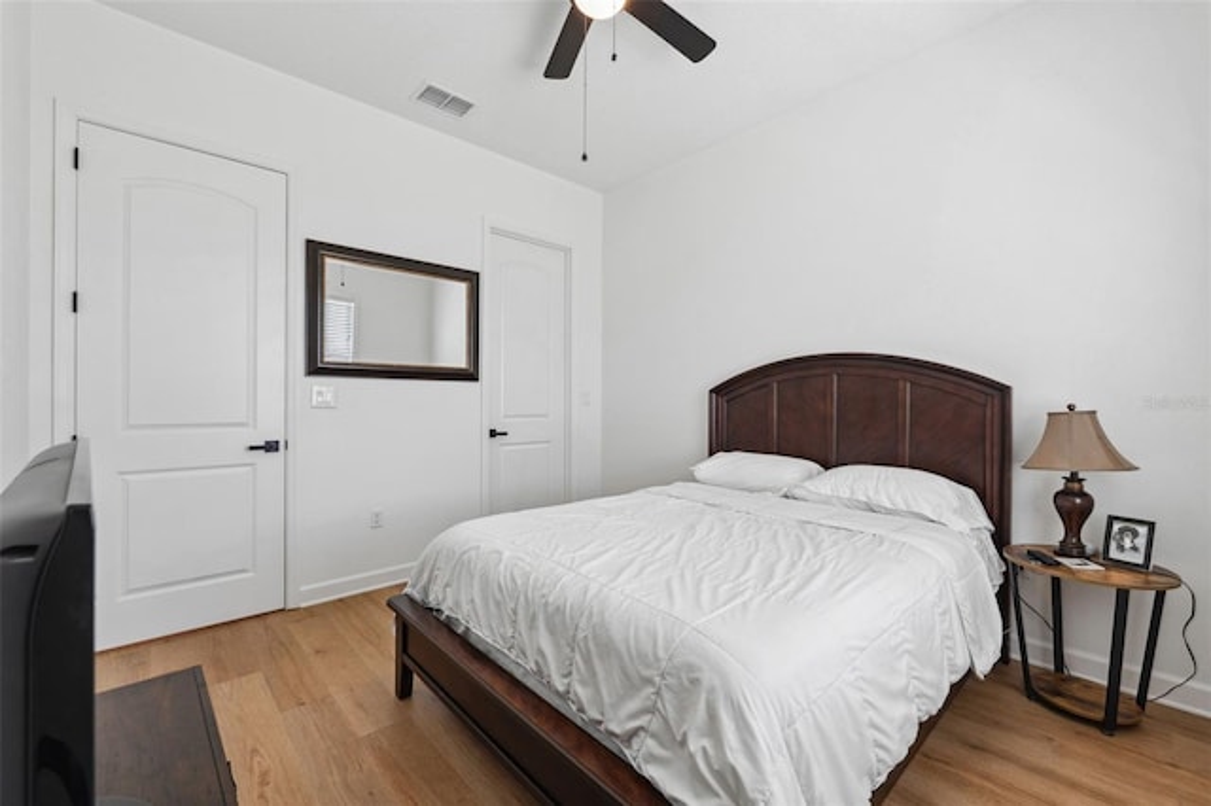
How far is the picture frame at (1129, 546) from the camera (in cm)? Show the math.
Endpoints: (1104, 537), (1153, 545)
Real size ≈ 17.8 cm
Size in pixels = √((1153 − 1104)² + (545 − 537)²) = 50 px
Focal length ≈ 550 px
Distance = focal length × real size / size in pixels = 550 × 17.8 / 50 = 195.8 cm
